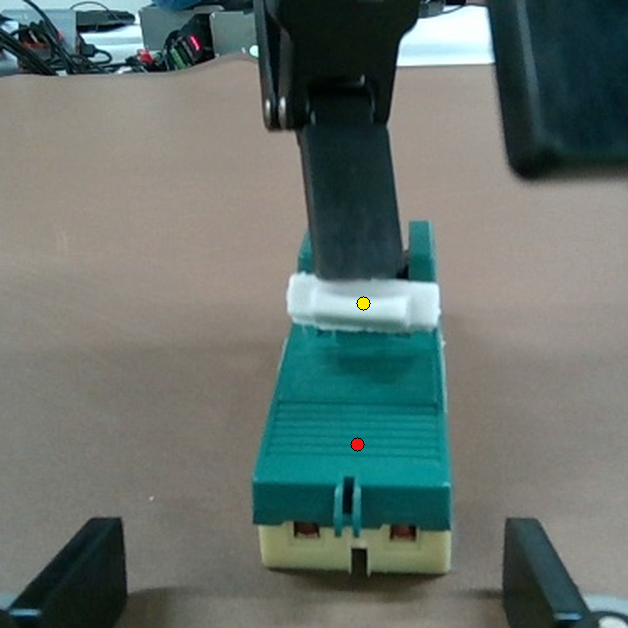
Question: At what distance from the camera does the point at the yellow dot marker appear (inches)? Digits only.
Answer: 7

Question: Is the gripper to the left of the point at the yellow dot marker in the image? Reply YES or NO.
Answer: YES

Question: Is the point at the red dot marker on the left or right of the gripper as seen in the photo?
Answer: right

